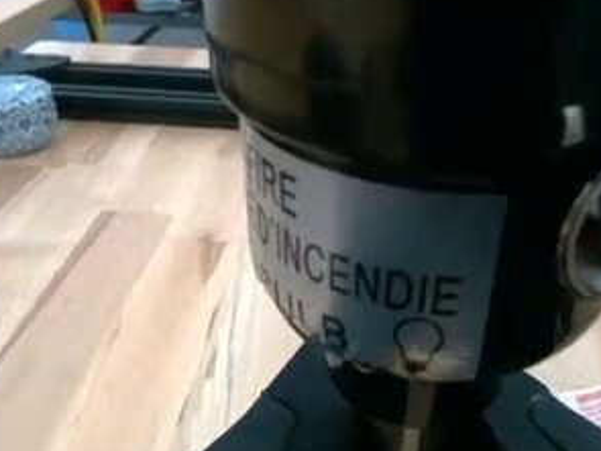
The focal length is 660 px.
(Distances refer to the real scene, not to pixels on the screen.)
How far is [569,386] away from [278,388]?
0.22 metres

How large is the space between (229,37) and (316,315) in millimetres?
27

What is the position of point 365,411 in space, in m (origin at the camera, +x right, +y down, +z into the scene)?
(0.007, 0.020, 0.072)

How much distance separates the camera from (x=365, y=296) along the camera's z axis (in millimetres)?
61

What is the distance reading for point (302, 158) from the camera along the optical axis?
57 millimetres

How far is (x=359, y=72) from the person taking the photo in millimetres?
50

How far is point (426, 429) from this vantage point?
0.233 ft

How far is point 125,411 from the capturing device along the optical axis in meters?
0.24

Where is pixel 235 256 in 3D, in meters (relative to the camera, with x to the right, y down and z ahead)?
(-0.031, 0.015, 0.319)

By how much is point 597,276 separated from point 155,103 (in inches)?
16.87

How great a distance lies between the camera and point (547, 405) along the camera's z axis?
0.07 m

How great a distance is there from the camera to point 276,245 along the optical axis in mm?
65

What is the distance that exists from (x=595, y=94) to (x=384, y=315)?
2.6 centimetres

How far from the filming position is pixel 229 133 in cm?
43.5

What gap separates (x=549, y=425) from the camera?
65 millimetres

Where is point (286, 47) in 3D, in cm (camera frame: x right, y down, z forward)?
(-0.1, -1.4, 5.2)

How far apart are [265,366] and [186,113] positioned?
0.25m
